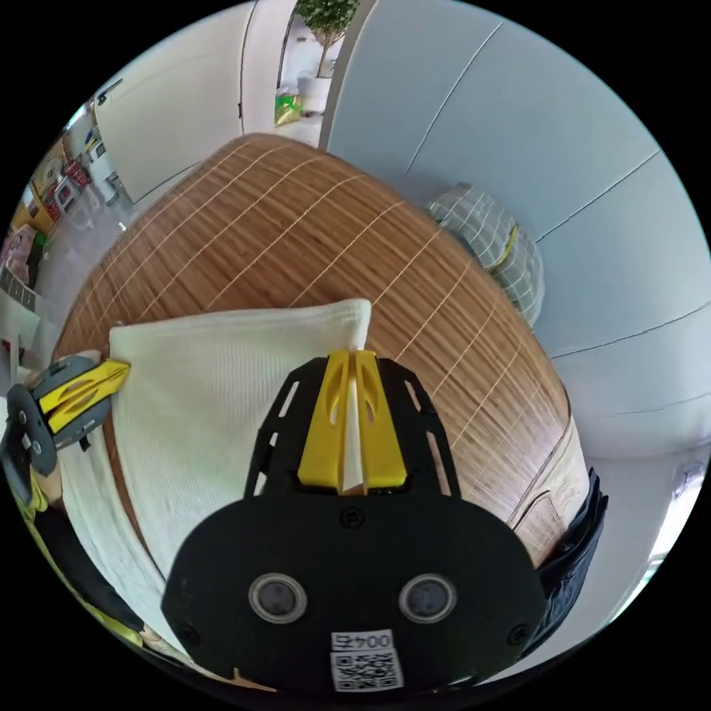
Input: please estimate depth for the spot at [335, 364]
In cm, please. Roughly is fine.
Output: 10
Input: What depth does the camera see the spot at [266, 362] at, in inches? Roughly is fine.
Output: 6
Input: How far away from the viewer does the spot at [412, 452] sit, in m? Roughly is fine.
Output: 0.07
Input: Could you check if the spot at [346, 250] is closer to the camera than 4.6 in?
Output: No.
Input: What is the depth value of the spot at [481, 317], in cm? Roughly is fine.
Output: 18
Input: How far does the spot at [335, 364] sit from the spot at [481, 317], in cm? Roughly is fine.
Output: 16
